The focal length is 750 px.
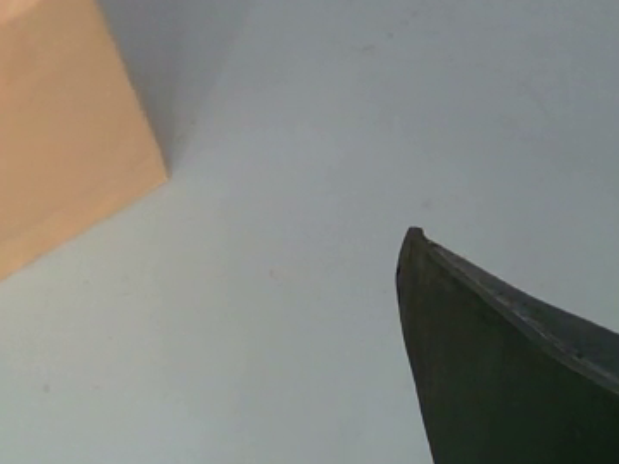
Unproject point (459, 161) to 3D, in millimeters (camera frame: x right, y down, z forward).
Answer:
(102, -50, 539)

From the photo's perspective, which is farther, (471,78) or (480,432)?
(471,78)

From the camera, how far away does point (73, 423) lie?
1.579 ft

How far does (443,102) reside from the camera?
1.804 ft

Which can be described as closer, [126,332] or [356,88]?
[126,332]

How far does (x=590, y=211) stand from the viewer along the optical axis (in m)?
0.534

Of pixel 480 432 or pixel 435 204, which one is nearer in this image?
pixel 480 432

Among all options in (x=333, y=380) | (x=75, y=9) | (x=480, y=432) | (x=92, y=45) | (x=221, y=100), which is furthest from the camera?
(x=221, y=100)

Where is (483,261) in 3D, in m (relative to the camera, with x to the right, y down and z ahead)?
(0.113, 0.018, 0.522)

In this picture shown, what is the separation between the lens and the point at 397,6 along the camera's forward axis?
0.568m

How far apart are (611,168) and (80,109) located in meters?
0.367

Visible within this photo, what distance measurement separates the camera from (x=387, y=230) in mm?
524

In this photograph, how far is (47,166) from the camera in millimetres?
391

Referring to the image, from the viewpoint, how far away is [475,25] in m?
0.567

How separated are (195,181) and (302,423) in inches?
7.00

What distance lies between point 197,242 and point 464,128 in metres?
0.206

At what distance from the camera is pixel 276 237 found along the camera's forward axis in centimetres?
51.9

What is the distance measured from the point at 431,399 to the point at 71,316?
16.01 inches

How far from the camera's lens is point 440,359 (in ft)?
0.431

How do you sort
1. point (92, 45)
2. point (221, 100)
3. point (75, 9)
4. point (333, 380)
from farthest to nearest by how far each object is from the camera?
point (221, 100)
point (333, 380)
point (92, 45)
point (75, 9)

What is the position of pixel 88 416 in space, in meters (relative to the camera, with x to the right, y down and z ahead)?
(-0.145, 0.121, 0.483)

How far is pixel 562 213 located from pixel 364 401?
185mm

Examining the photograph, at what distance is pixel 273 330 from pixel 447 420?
0.378 meters
